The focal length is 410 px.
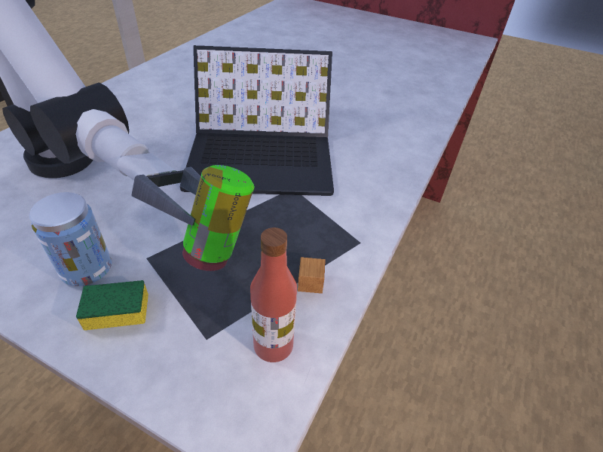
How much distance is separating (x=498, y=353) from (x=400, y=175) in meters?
1.032

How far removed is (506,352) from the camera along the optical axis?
1596 mm

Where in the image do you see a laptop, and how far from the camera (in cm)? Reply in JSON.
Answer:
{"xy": [264, 117], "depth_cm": 101.0}

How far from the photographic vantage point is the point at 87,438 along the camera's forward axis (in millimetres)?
1306

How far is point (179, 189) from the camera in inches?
34.44

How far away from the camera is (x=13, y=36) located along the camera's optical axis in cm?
65.9

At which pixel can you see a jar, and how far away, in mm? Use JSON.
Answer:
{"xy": [71, 238], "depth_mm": 609}

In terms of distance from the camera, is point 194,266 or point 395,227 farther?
point 395,227

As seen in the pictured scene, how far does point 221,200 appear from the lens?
0.542 metres

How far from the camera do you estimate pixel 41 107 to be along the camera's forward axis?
63.9 cm

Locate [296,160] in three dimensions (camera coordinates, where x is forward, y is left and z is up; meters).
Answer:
(0.949, 0.011, 0.150)

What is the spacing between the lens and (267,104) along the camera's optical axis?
1002 mm

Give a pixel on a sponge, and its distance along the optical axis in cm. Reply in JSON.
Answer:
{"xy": [112, 305], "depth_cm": 61.6}

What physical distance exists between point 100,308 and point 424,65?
1265 mm

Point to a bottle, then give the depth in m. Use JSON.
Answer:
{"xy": [273, 299], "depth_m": 0.503}

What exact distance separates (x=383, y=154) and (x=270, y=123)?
0.287 metres

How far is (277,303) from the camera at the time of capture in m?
0.506

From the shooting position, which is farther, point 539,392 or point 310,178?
point 539,392

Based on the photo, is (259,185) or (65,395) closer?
(259,185)

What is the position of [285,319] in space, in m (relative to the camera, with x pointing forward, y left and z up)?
(0.535, 0.021, -0.121)

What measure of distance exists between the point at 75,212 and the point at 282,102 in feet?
1.846
